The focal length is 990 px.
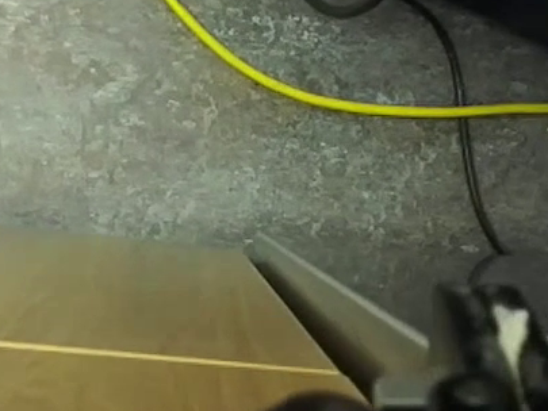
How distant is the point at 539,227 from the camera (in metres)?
1.009

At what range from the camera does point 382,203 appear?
100.6cm

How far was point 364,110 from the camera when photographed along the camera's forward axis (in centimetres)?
100.5

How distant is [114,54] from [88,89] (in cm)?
4.4

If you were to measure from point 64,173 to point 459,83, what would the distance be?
0.409 meters

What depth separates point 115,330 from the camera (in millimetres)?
365

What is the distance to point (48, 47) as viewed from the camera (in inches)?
39.33

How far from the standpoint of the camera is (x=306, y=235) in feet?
3.288

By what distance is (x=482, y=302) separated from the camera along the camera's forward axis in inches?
6.19

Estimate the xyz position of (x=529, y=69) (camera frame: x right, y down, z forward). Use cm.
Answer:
(26.1, -13.9, 101.2)

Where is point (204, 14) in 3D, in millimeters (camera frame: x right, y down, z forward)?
(-69, -192, 1002)

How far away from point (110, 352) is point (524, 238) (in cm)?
75.3

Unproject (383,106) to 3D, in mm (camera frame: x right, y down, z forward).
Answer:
(111, -101, 1008)

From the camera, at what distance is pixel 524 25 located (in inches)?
37.36

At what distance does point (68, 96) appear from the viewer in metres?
1.000
